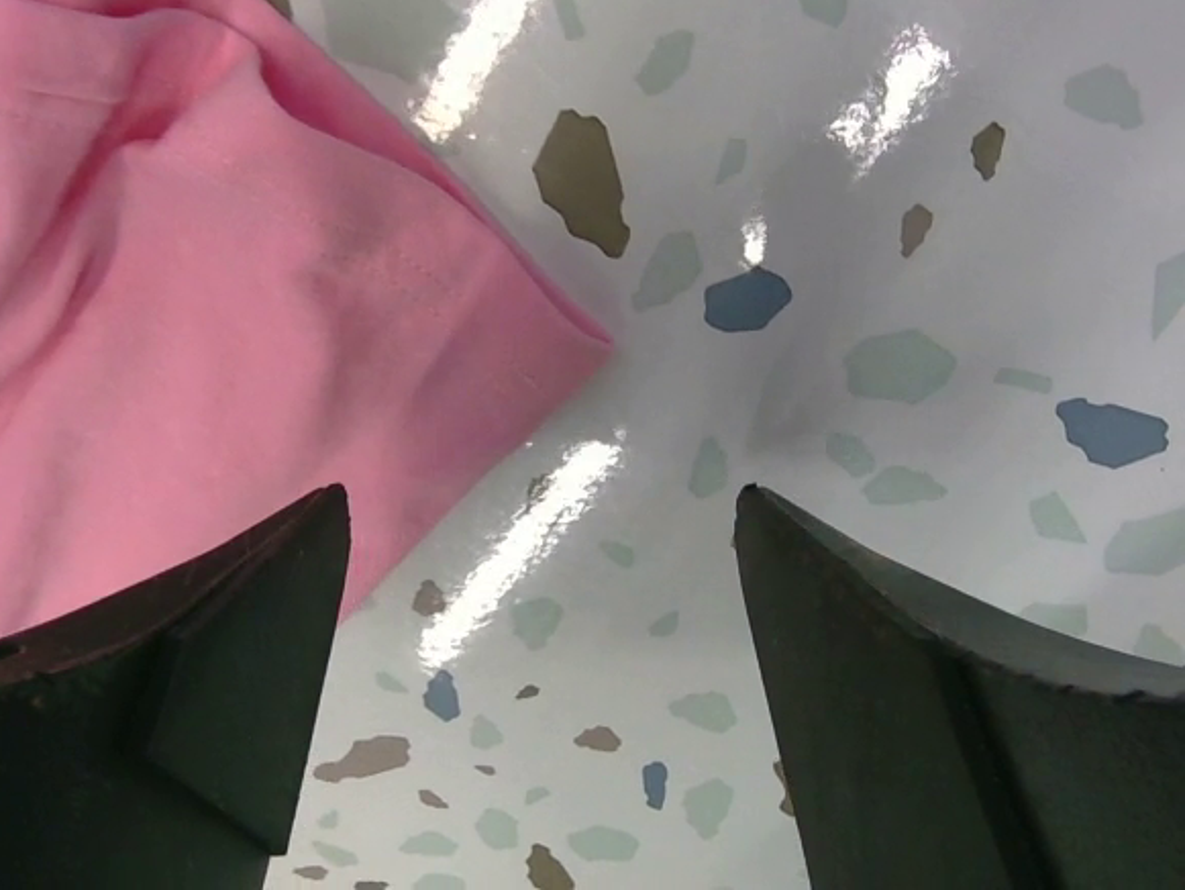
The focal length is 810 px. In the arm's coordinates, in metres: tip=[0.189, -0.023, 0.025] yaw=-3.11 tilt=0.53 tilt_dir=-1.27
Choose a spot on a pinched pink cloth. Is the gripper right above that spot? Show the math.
Pinched pink cloth: pixel (190, 292)
Going straight down, the gripper lands at: (556, 466)
Error right in the picture ≈ -0.073 m
Error up in the picture ≈ 0.035 m
Picture right, in the arm's axes = (cos(yaw), sin(yaw)) = (cos(-3.11), sin(-3.11)) = (-1.000, -0.032)
Picture up, in the arm's axes = (-sin(yaw), cos(yaw)) = (0.032, -1.000)
Move = error right × picture right + error up × picture up = -0.073 × (-1.000, -0.032) + 0.035 × (0.032, -1.000) = (0.074, -0.033) m
Goal = tip + move = (0.189, -0.023) + (0.074, -0.033) = (0.263, -0.056) m
Distance to move = √(0.074² + (-0.033)²) = 0.081 m
Lined up (within 0.02 m)? 0.081 ≥ 0.02, so no
